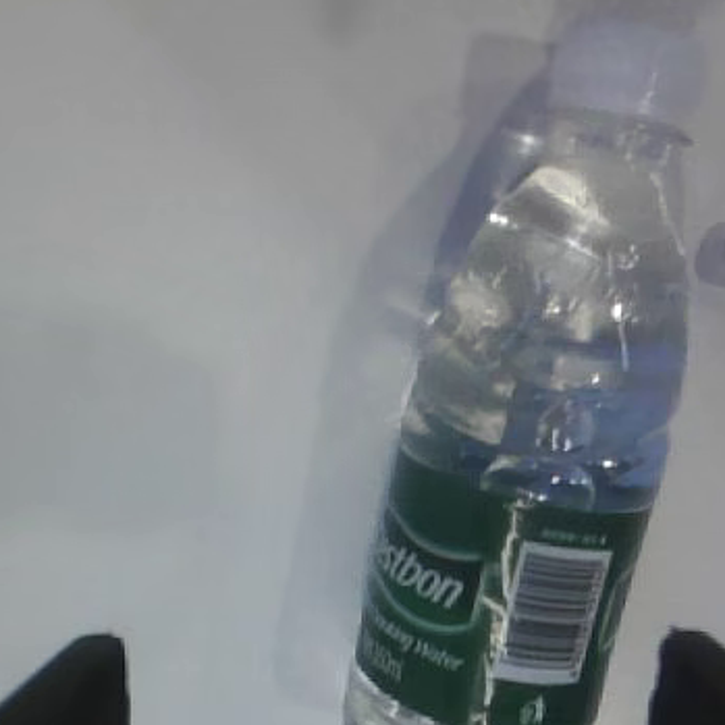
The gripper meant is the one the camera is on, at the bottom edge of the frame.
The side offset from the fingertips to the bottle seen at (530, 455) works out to 32mm right.
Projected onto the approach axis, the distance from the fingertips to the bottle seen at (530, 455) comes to 100mm.
